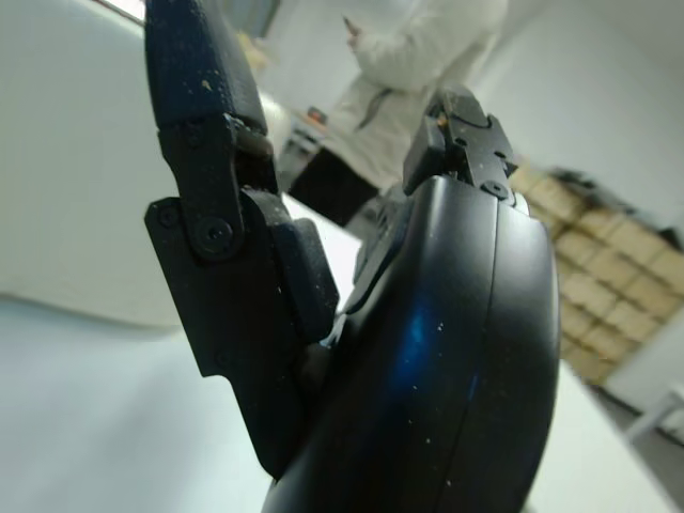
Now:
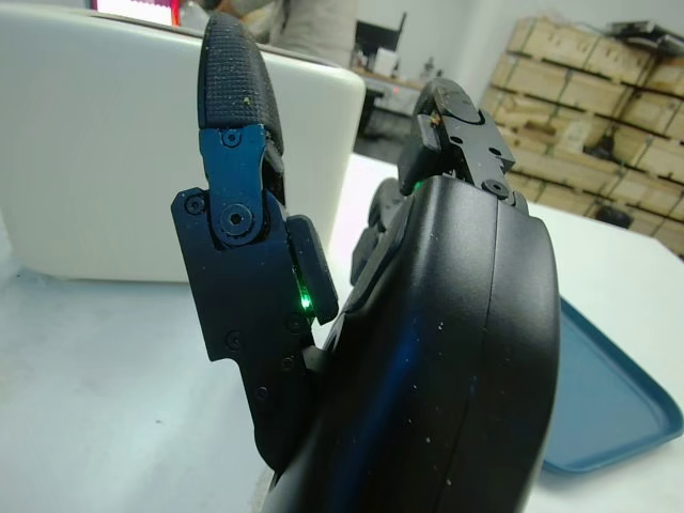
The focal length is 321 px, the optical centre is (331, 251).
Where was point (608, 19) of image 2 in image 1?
[552, 162]
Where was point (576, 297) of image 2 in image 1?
hidden
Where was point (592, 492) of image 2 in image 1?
out of view
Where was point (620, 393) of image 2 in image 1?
out of view
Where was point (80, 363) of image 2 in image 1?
out of view
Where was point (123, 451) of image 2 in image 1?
out of view
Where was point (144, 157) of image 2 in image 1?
out of view
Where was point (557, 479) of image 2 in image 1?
out of view
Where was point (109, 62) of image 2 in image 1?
out of view
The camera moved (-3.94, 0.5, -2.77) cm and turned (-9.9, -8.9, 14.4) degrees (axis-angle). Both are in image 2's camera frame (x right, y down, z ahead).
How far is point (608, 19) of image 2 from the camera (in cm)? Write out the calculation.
In image 1: (552, 162)
Lens distortion: too large to triangulate
Depth ~ 215.5 cm
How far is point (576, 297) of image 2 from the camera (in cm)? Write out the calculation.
In image 1: hidden, so can't triangulate
Depth ~ 36.5 cm
